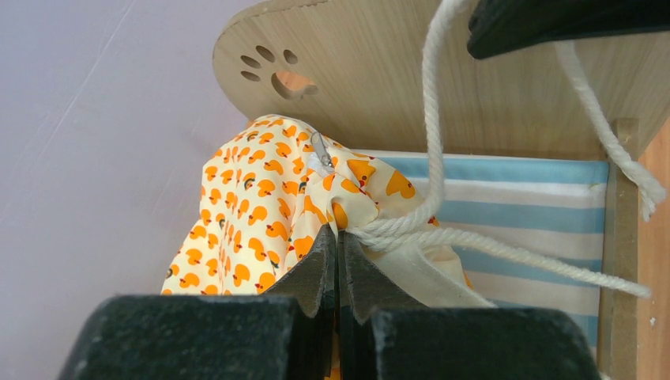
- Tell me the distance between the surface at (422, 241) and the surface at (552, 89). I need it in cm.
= 18.5
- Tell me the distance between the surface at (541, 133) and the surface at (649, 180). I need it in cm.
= 8.4
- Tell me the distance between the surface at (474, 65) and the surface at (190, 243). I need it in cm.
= 29.0
